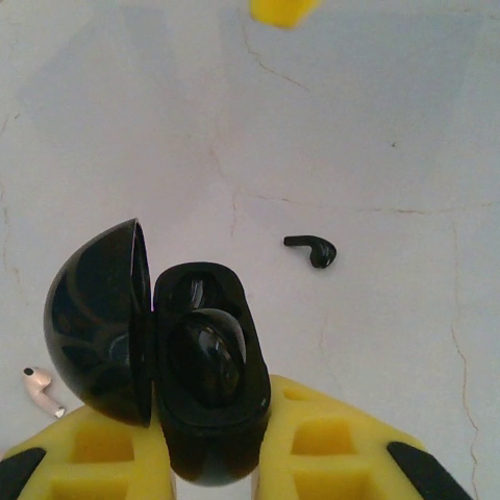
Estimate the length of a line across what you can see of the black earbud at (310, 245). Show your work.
True size ≈ 2.6 cm
Edges: (297, 236), (332, 261)
Size in pixels = √((332 − 297)² + (261 − 236)²) = 43 px
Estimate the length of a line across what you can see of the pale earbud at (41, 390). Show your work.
True size ≈ 2.7 cm
Edges: (32, 368), (52, 415)
Size in pixels = √((52 − 32)² + (415 − 368)²) = 51 px
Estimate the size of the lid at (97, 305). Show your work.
True size ≈ 3.2 cm
Edges: (97, 237), (98, 409)
Size in pixels = √((98 − 97)² + (409 − 237)²) = 172 px
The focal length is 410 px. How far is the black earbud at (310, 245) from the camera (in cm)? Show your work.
Distance from the camera = focal length × true size / size in pixels = 410 × 2.6 / 43 = 24.8 cm
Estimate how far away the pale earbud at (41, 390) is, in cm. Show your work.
Distance from the camera = focal length × true size / size in pixels = 410 × 2.7 / 51 = 21.7 cm
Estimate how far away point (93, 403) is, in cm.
6.6
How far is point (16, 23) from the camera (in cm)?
52.6
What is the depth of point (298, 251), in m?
0.25
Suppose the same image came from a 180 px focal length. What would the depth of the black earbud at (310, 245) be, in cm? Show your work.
Distance from the camera = focal length × true size / size in pixels = 180 × 2.6 / 43 = 10.9 cm
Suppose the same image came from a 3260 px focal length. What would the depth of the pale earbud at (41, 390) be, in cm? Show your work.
Distance from the camera = focal length × true size / size in pixels = 3260 × 2.7 / 51 = 172.6 cm
